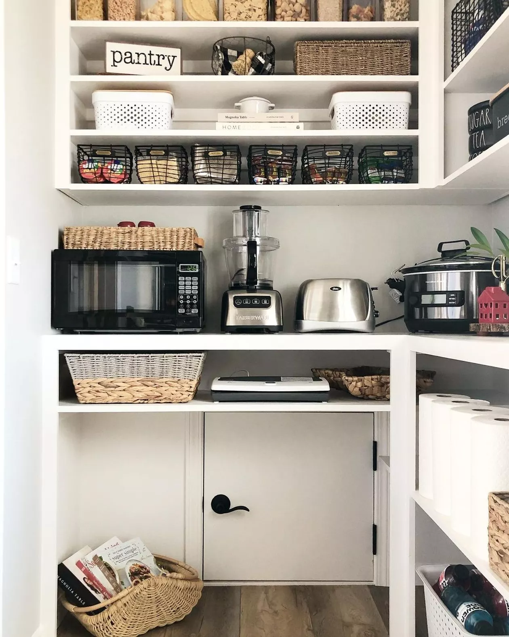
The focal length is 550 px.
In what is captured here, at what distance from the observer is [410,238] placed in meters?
2.16

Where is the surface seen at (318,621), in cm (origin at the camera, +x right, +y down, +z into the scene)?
(21, 99, 180)

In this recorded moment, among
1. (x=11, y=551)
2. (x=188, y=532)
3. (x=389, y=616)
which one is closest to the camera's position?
(x=11, y=551)

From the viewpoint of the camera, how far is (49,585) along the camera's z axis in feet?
5.45

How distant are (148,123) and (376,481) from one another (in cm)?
151

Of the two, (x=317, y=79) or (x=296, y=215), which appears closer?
(x=317, y=79)

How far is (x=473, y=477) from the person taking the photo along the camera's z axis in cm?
113

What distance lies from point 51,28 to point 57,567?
1.72 m

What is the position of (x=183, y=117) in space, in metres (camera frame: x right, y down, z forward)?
(-0.27, -0.77, 2.11)

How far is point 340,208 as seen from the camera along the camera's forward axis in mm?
2162

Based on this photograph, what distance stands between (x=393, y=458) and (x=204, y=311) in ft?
2.64

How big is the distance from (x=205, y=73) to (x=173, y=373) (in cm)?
117

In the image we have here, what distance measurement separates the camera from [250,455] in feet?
6.78

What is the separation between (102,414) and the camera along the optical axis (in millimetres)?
2090

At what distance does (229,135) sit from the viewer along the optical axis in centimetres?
182

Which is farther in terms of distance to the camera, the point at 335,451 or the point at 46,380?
the point at 335,451

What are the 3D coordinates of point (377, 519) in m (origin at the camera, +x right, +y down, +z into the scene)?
(0.46, 0.75, 2.04)

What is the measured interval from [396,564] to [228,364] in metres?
0.91

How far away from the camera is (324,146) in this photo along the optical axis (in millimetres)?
1874

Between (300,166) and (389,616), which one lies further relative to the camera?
(300,166)

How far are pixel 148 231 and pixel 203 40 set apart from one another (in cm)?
71

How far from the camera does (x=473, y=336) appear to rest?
1333 millimetres

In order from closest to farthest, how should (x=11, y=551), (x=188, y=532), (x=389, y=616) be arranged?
(x=11, y=551) < (x=389, y=616) < (x=188, y=532)
